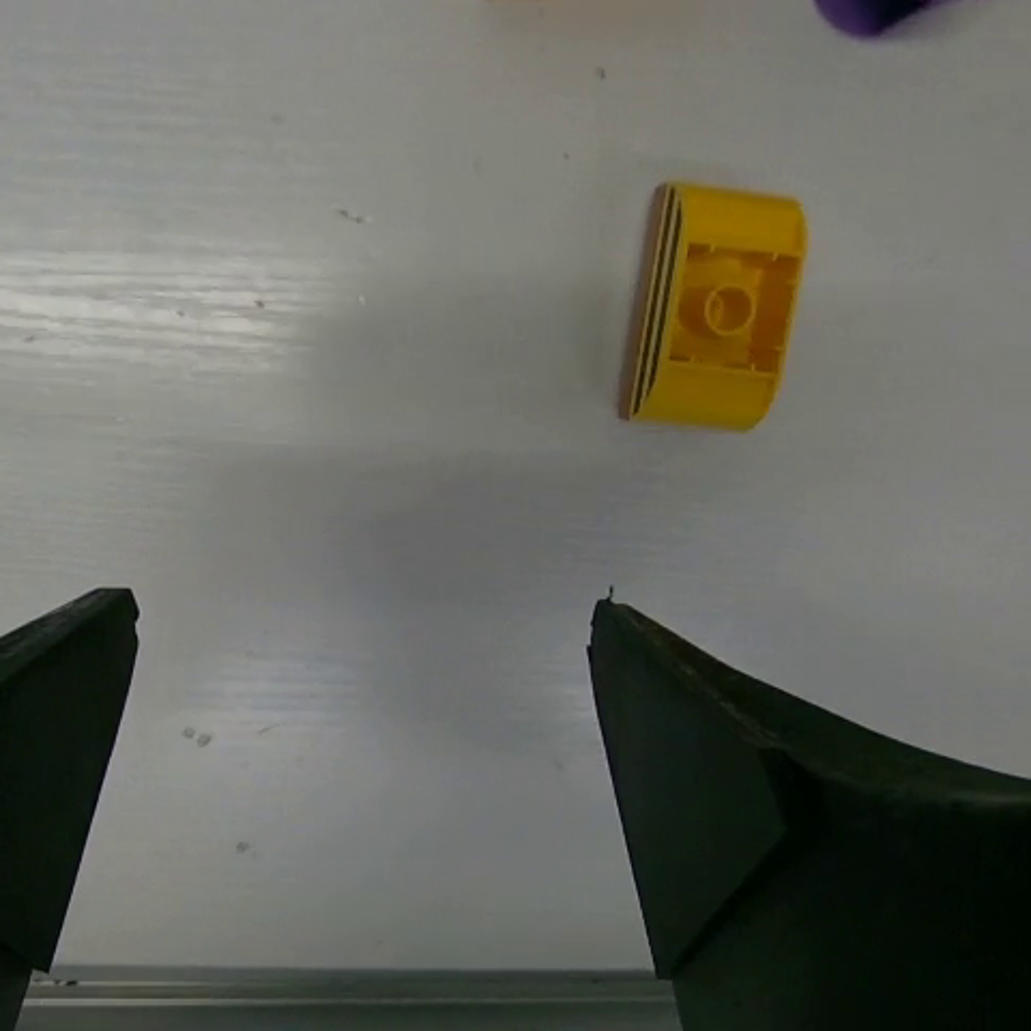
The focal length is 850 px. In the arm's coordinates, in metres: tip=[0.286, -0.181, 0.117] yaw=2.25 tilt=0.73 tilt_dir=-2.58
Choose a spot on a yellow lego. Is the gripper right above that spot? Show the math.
Yellow lego: at (727, 252)
Spot straight below the gripper: (338, 525)
Offset right in the image ≈ 0.095 m
Offset up in the image ≈ 0.073 m
Image right, in the arm's axes = (cos(yaw), sin(yaw)) = (cos(2.25), sin(2.25)) = (-0.628, 0.778)
Image up, in the arm's axes = (-sin(yaw), cos(yaw)) = (-0.778, -0.628)
Move = offset right × image right + offset up × image up = 0.095 × (-0.628, 0.778) + 0.073 × (-0.778, -0.628) = (-0.116, 0.028) m
Goal = tip + move = (0.286, -0.181) + (-0.116, 0.028) = (0.170, -0.153) m
Length of the move = √((-0.116)² + 0.028²) = 0.119 m
Lined up (within 0.02 m)? 0.119 ≥ 0.02, so no
